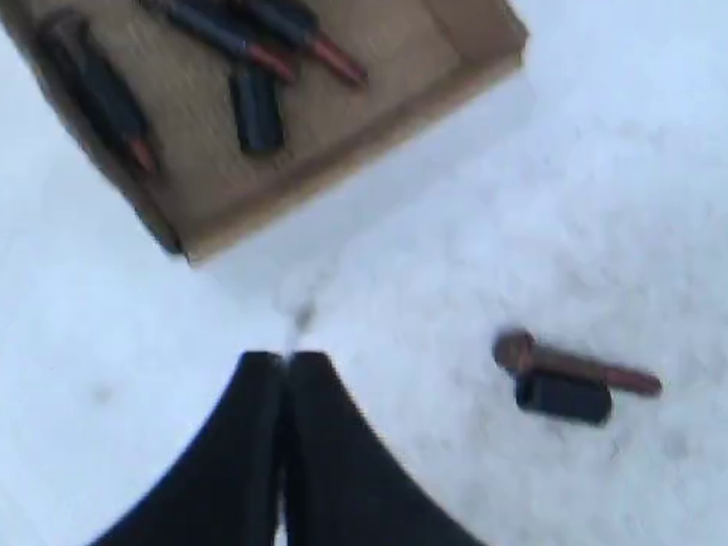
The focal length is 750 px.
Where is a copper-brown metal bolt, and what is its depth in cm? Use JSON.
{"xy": [518, 351], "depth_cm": 30.1}
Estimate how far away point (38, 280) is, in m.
0.29
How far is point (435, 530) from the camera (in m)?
0.07
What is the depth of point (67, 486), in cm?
29.1
